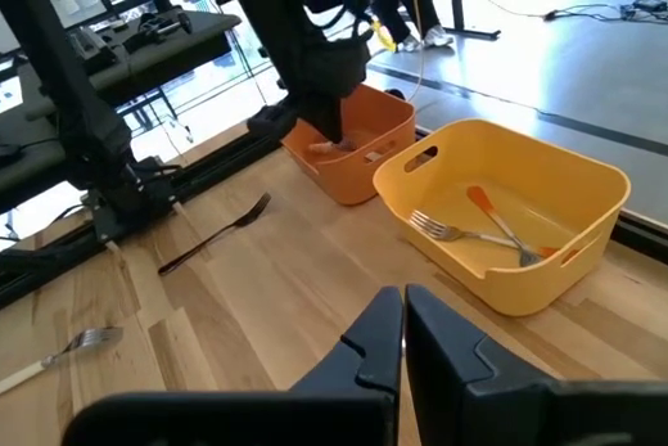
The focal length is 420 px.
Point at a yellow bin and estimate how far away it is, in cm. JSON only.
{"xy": [556, 193], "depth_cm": 39.1}
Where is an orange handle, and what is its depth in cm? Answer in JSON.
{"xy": [477, 194], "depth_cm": 46.5}
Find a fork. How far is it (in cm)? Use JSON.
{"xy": [94, 336], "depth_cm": 47.1}
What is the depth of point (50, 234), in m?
0.683
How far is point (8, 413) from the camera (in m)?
0.426
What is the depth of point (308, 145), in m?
0.637
